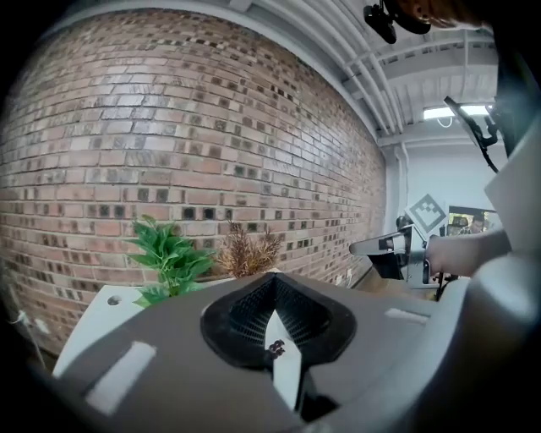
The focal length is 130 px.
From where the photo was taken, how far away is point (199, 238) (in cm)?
44.6

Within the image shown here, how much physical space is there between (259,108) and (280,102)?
16.8cm

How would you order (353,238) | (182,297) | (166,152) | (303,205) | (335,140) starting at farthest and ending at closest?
(353,238) → (335,140) → (303,205) → (166,152) → (182,297)

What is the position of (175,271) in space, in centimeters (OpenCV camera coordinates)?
(-22.8, 13.4, 24.3)

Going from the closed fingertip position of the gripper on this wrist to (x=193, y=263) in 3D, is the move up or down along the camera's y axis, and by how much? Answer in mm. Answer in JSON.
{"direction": "down", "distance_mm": 69}

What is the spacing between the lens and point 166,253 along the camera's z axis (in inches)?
9.57

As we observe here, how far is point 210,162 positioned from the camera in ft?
1.449

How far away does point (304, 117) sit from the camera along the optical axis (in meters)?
0.696

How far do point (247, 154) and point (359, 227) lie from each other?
1.435 meters

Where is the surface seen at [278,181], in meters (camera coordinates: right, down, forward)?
(0.031, -0.164, 0.625)

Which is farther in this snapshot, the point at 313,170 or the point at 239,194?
the point at 313,170

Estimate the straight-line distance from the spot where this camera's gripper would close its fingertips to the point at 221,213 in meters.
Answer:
0.435

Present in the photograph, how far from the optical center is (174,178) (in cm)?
37.7

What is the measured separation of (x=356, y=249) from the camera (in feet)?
0.720

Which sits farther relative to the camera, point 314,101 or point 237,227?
point 314,101

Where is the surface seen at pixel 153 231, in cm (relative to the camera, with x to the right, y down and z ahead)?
(-27.5, 4.0, 23.1)

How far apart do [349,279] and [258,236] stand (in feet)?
4.582

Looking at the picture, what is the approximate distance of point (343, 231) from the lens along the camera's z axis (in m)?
1.067

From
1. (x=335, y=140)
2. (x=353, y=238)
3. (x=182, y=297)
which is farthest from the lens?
(x=353, y=238)

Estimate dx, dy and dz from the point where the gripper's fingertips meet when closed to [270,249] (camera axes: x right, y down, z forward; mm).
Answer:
(-12, 49, 253)

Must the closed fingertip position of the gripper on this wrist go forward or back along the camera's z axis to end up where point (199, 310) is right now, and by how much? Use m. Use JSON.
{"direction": "back", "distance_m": 0.057}

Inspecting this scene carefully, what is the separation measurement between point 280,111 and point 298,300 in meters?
0.812

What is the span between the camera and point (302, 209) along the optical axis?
73.7 cm

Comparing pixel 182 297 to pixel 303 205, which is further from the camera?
pixel 303 205

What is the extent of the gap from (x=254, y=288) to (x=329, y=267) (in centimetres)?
111.3

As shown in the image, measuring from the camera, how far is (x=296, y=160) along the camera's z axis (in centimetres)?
68.0

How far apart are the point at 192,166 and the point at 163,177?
0.361ft
